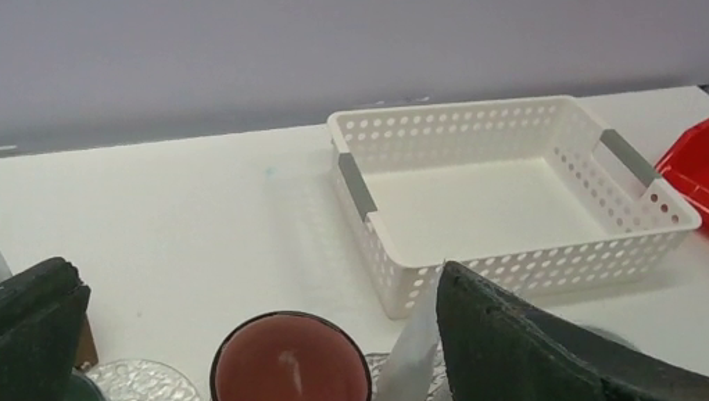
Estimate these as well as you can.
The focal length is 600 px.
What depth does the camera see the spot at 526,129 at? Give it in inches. Its depth is about 28.0 in.
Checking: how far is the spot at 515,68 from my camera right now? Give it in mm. 814 mm from the camera.
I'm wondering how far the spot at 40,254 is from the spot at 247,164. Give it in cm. 23.7 cm
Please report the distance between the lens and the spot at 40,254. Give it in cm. Somewhere near 52.5 cm.
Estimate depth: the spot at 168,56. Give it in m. Depth: 0.628 m.
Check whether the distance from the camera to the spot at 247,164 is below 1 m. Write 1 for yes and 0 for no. 1
